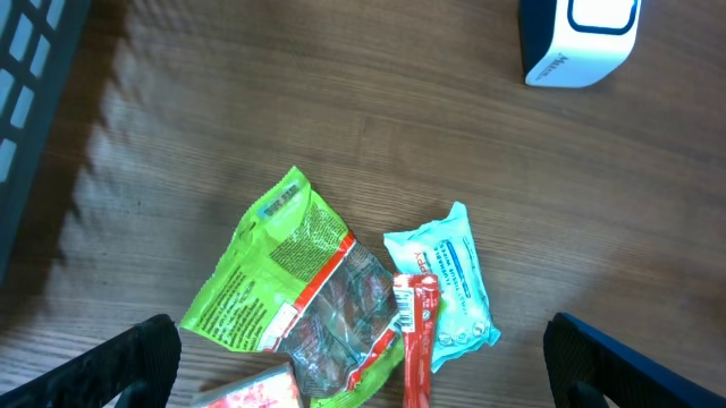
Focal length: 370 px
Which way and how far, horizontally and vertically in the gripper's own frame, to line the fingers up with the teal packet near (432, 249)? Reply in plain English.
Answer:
Aligning the claw with the teal packet near (432, 249) in the end effector's frame takes 5.7 centimetres to the right and 9.5 centimetres down.
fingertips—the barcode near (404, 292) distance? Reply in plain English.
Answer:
Measured from the fingertips, the barcode near (404, 292) is 19.0 centimetres away.
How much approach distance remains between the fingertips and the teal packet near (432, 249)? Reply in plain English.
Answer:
The remaining forward travel before the fingers are even with the teal packet is 18.6 centimetres.
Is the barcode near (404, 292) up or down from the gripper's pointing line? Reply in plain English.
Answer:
For pointing at the barcode near (404, 292), the required vertical shift in the gripper's frame is down.
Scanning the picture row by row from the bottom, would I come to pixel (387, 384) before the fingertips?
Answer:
Yes.
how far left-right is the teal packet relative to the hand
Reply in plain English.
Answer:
I need to move sideways to line up with the teal packet, and the move is 5.7 centimetres to the right.
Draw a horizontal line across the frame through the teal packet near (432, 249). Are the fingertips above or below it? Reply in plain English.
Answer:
In the frame, the fingertips are below the teal packet near (432, 249).
